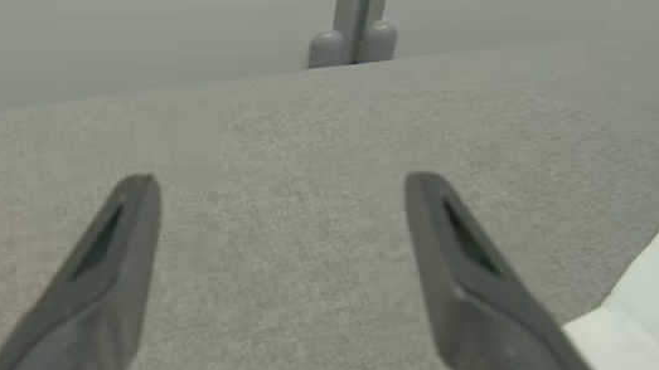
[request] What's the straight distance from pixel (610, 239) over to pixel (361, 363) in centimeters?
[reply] 13.9 centimetres
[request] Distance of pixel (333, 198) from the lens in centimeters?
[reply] 29.0 centimetres
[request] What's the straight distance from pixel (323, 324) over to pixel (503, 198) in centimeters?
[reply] 11.8 centimetres
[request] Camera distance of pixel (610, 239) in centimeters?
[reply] 28.8 centimetres
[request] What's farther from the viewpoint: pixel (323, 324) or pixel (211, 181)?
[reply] Pixel (211, 181)
